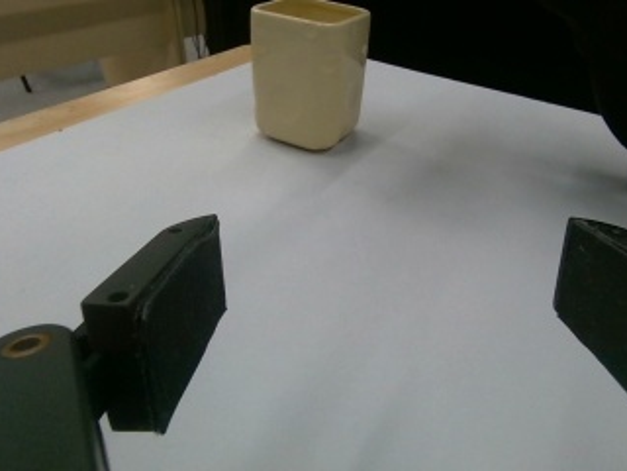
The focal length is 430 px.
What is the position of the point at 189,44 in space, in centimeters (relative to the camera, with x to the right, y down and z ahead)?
(-51.6, -80.0, 181.8)

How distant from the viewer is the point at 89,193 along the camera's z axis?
329mm

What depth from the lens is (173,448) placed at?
0.186 metres

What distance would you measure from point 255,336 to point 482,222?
19.3cm

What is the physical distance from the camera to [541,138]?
433 mm

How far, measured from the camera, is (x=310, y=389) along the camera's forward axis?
20.9 cm

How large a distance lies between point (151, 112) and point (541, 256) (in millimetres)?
381

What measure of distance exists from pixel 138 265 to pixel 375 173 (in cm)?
30.5

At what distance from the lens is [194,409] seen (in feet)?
0.657

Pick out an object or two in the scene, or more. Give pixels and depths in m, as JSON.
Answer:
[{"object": "cup", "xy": [310, 79], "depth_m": 0.345}]

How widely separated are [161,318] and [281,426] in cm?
14.1

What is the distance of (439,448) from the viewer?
0.187m

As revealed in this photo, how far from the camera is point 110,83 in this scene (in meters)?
2.119

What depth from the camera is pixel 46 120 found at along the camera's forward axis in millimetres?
462

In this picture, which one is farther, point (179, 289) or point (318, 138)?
point (318, 138)

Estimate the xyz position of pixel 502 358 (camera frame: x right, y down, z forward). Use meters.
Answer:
(0.104, 0.067, 0.224)

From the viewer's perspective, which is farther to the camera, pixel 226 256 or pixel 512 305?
pixel 226 256

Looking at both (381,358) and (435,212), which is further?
(435,212)
